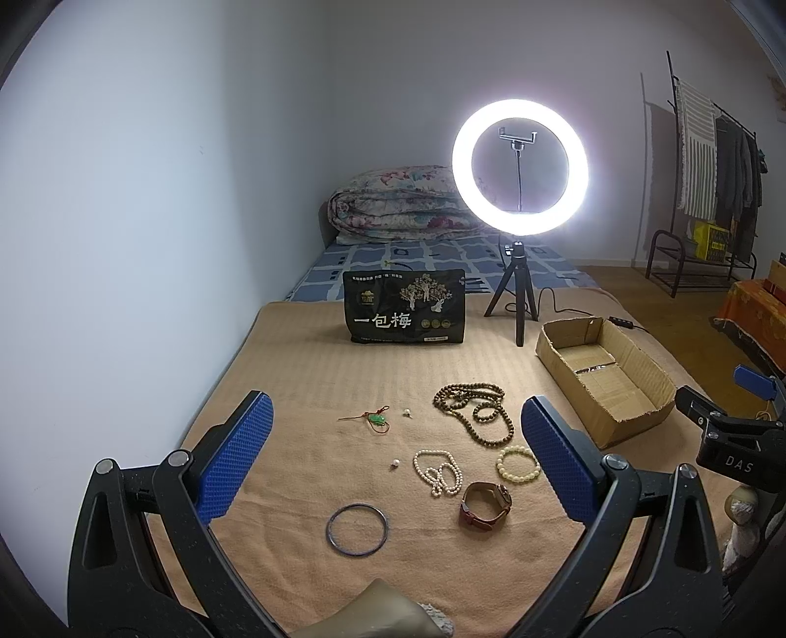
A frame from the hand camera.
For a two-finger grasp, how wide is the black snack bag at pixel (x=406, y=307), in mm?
around 143mm
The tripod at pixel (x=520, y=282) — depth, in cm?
around 57.0cm
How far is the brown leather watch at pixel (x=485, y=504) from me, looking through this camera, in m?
around 0.291m
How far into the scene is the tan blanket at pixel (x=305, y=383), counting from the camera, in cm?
around 50.6cm
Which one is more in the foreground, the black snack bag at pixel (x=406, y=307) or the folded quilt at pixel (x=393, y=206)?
the black snack bag
